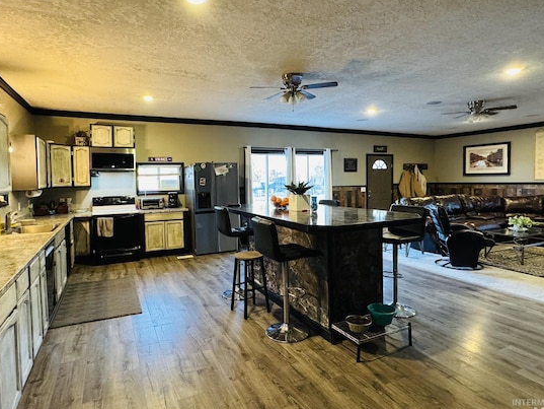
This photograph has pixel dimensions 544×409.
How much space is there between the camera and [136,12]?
2366 mm

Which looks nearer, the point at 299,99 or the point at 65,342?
the point at 65,342

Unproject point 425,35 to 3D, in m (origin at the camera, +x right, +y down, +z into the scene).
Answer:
(1.33, -1.47, 2.90)

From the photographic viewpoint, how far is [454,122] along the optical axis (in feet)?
24.9

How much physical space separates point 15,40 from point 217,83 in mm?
2085

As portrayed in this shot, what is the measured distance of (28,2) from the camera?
219 cm

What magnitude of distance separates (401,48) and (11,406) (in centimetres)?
402

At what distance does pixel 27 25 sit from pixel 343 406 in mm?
3547

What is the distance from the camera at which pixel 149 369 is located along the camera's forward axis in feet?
8.38

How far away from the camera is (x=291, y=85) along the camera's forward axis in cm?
391

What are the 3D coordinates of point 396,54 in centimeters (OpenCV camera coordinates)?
(124, -149, 334)

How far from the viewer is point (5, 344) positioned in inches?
73.1

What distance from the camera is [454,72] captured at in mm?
3998

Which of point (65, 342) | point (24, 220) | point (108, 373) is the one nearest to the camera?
point (108, 373)

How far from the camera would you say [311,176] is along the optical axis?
8.31 meters

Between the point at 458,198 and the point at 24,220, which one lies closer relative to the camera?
the point at 24,220

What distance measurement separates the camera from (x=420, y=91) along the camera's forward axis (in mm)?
4854

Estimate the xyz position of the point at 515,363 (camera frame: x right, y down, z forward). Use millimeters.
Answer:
(1791, 1170, 2591)

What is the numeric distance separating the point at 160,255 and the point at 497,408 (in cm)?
527

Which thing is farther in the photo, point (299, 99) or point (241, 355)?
point (299, 99)

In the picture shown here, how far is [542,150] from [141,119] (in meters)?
8.96

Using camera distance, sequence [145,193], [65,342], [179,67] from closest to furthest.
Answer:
1. [65,342]
2. [179,67]
3. [145,193]

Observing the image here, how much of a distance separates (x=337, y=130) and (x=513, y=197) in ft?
14.2
